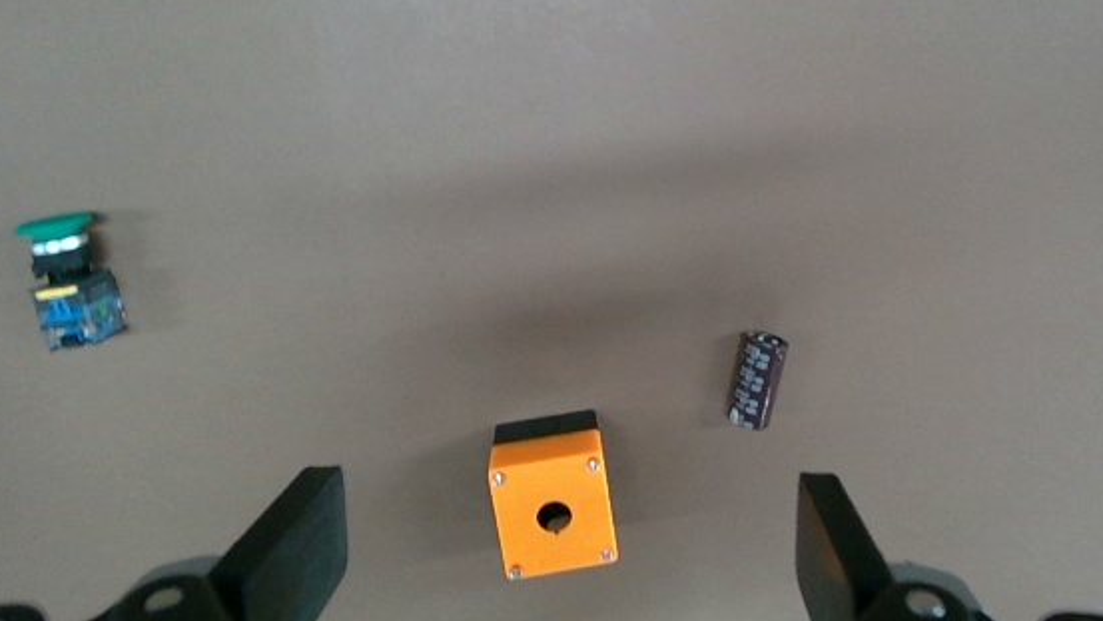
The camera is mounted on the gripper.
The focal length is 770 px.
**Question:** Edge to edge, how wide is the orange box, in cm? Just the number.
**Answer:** 7.3

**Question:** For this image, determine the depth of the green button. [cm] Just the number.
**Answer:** 45.4

